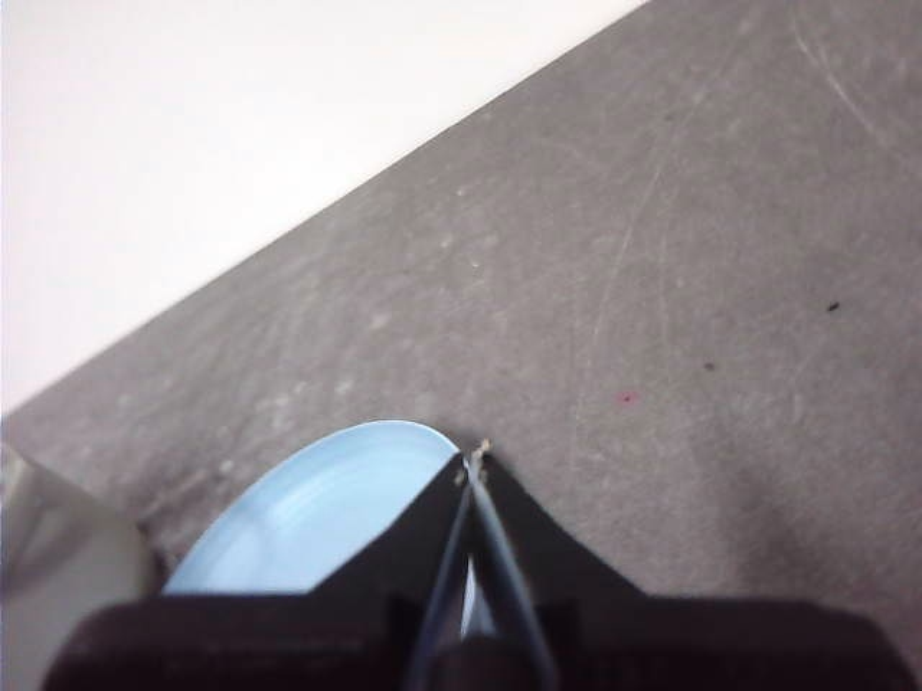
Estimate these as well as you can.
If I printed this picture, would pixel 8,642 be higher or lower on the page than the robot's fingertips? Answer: In the picture, pixel 8,642 appears lower than the robot's fingertips.
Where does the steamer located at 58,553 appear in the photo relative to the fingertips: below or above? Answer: The steamer located at 58,553 appears below the fingertips in the photo.
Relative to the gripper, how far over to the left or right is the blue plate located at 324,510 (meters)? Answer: I'd say 0.078 meters to the left.
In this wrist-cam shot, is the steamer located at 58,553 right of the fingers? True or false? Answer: False
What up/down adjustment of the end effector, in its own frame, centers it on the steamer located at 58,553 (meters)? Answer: It's 0.128 meters down.
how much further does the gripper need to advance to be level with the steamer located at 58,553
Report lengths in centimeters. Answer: I'd say 13.2 centimeters.
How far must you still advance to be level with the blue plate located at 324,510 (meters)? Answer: Approximately 0.174 meters.
